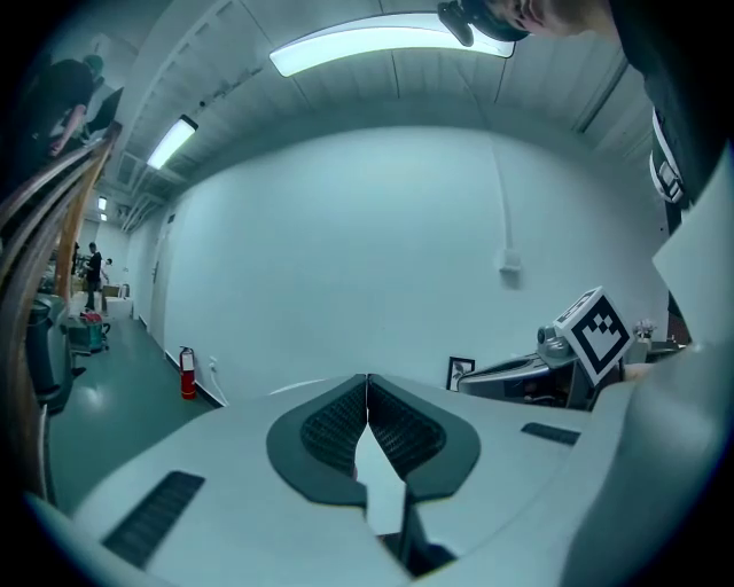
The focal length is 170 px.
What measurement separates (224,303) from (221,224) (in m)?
0.697

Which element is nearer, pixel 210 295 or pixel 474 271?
pixel 474 271

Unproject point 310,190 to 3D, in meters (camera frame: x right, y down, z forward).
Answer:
(-0.346, -0.612, 0.961)

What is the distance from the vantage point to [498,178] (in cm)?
69.6

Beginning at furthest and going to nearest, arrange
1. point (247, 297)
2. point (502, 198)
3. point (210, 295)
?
point (210, 295)
point (247, 297)
point (502, 198)

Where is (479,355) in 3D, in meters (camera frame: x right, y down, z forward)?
(0.499, 0.291, 0.657)

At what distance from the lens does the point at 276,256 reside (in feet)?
3.170

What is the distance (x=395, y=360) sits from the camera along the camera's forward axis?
744 millimetres

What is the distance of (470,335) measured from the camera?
2.224 feet

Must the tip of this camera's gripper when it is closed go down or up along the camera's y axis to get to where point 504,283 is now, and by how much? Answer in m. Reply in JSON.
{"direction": "up", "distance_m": 0.081}

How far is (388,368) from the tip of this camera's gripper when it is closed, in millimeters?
711

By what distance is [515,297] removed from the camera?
2.106 feet

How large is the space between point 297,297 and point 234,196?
1176 millimetres

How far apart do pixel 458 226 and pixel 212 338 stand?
5.900ft

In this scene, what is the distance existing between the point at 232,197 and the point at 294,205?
2.617 feet

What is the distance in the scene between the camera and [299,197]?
97.5cm

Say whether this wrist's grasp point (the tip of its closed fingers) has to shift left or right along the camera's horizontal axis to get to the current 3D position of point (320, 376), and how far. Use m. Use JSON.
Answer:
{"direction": "left", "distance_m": 0.242}

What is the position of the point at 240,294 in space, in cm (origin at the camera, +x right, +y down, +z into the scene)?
(-84.6, 2.9, 102.0)

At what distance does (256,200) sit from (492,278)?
5.156 ft

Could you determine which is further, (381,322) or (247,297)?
(247,297)

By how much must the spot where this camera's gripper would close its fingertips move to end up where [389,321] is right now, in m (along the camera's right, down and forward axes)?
(0.096, 0.090, 0.659)

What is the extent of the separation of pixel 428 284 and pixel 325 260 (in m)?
0.522

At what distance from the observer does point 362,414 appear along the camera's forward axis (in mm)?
97

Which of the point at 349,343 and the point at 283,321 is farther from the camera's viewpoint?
the point at 283,321

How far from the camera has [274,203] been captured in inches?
40.45

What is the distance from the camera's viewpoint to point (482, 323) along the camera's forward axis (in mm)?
670

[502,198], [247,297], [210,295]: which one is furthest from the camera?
[210,295]
